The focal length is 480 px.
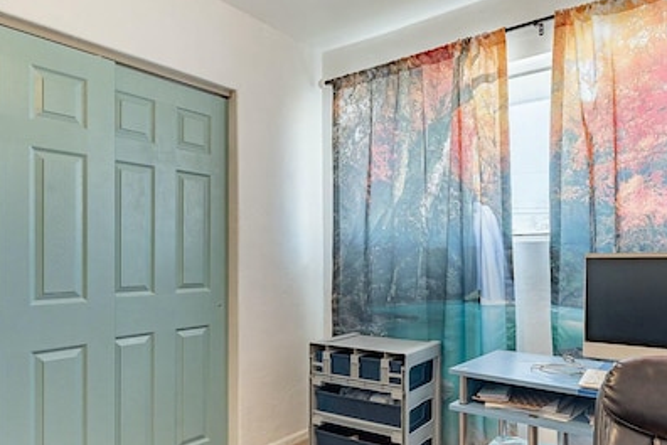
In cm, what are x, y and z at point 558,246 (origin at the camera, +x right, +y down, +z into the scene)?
(108, 12, 216)

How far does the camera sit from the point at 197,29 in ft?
9.13

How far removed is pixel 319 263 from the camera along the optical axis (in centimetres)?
338

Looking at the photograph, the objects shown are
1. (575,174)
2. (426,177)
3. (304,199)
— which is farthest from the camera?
(304,199)

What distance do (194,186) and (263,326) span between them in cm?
92

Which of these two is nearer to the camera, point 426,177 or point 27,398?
point 27,398

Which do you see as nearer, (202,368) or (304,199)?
(202,368)

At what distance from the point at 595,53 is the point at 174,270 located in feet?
7.78

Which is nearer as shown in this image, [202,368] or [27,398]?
[27,398]

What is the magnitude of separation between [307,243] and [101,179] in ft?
4.30

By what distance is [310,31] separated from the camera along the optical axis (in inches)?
125

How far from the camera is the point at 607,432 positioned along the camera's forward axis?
1.15m

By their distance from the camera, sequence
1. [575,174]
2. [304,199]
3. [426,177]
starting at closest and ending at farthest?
[575,174] < [426,177] < [304,199]

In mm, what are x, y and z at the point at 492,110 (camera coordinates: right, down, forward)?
(851, -591, 2489)

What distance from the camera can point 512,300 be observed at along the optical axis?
2378 millimetres

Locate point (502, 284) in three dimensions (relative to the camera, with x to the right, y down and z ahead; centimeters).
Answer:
(90, 33, 243)

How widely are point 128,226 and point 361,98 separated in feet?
5.12

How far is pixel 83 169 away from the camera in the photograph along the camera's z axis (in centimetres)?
236

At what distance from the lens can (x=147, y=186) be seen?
262 cm

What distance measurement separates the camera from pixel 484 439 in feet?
7.98

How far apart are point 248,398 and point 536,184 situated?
2055 millimetres

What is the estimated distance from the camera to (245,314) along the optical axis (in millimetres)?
2912

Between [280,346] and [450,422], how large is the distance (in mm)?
1158
